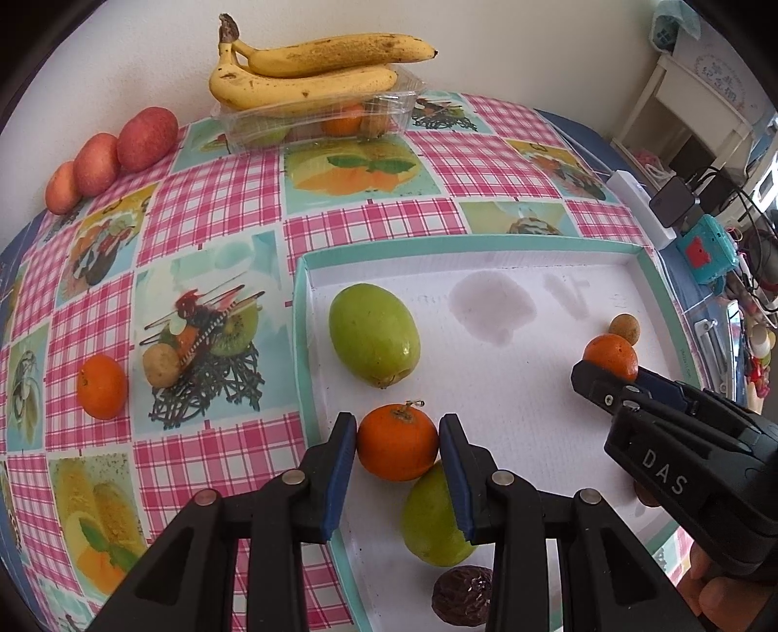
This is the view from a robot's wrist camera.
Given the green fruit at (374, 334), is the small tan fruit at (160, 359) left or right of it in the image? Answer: Left.
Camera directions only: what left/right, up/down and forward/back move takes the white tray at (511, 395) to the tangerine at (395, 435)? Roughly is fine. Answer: Left by 65 mm, down by 5 mm, back by 47 mm.
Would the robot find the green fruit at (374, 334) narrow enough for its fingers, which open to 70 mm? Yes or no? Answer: Yes.
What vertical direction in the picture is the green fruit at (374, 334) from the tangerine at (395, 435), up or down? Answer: Up.
